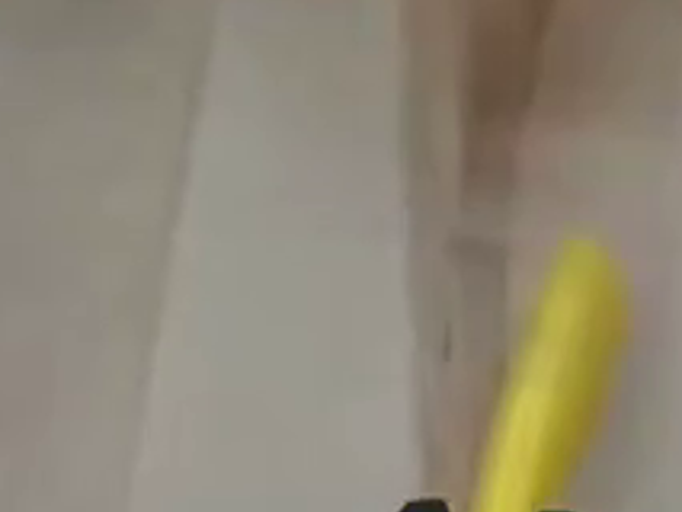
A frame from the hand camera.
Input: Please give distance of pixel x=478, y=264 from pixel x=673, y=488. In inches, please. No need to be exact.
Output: Estimated: 2 in.
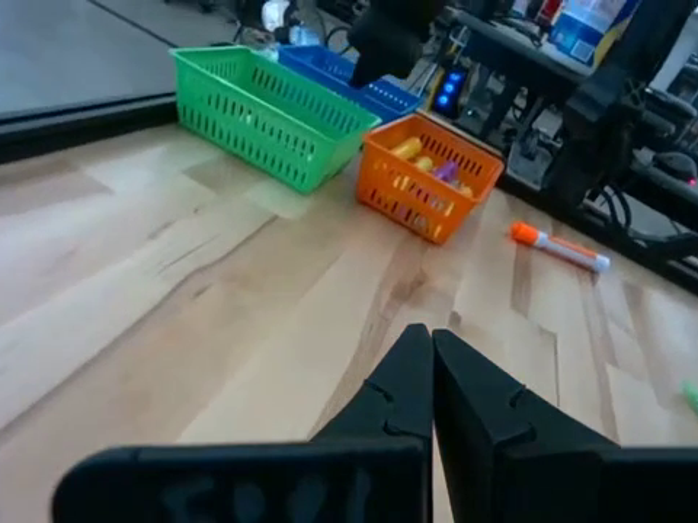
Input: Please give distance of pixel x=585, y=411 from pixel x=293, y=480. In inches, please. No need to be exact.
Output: Estimated: 12 in.
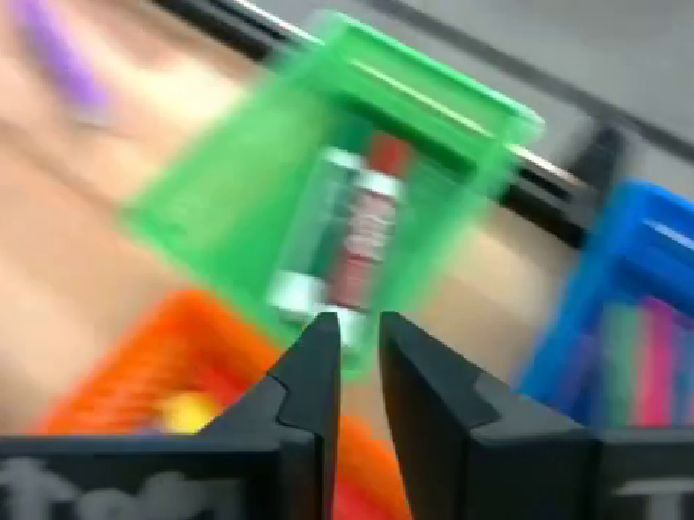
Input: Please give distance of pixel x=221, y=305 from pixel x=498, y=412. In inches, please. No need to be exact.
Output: Estimated: 5 in.
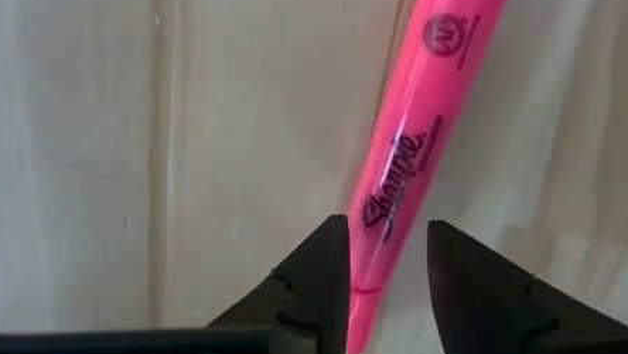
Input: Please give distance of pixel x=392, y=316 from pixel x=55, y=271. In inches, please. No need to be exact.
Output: Estimated: 4 in.
